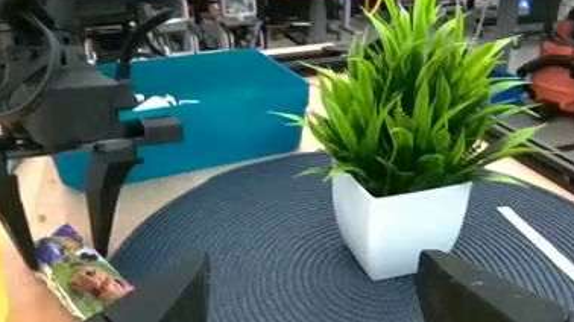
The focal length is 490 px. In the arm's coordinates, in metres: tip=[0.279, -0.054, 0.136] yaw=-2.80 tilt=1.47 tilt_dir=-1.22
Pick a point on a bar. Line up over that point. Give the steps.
Bar: pixel (85, 274)
Going straight down, the gripper lands: below the image
Offset right in the image ≈ -0.130 m
Offset up in the image ≈ 0.160 m
Image right, in the arm's axes = (cos(yaw), sin(yaw)) = (cos(-2.80), sin(-2.80)) = (-0.942, -0.335)
Image up, in the arm's axes = (-sin(yaw), cos(yaw)) = (0.335, -0.942)
Move = offset right * image right + offset up * image up = -0.130 * (-0.942, -0.335) + 0.160 * (0.335, -0.942) = (0.176, -0.107) m
New position = tip + move = (0.279, -0.054) + (0.176, -0.107) = (0.455, -0.161) m
Length of the move = sqrt(0.176^2 + (-0.107)^2) = 0.206 m
Lined up before moving (within 0.02 m)? 0.206 >= 0.02, so no
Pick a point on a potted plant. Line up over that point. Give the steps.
Potted plant: pixel (410, 137)
Going straight down, the gripper lands: below the image
Offset right in the image ≈ 0.062 m
Offset up in the image ≈ 0.152 m
Image right, in the arm's axes = (cos(yaw), sin(yaw)) = (cos(-2.80), sin(-2.80)) = (-0.942, -0.335)
Image up, in the arm's axes = (-sin(yaw), cos(yaw)) = (0.335, -0.942)
Move = offset right * image right + offset up * image up = 0.062 * (-0.942, -0.335) + 0.152 * (0.335, -0.942) = (-0.007, -0.164) m
New position = tip + move = (0.279, -0.054) + (-0.007, -0.164) = (0.272, -0.218) m
Length of the move = sqrt((-0.007)^2 + (-0.164)^2) = 0.164 m
Lined up before moving (within 0.02 m)? 0.164 >= 0.02, so no
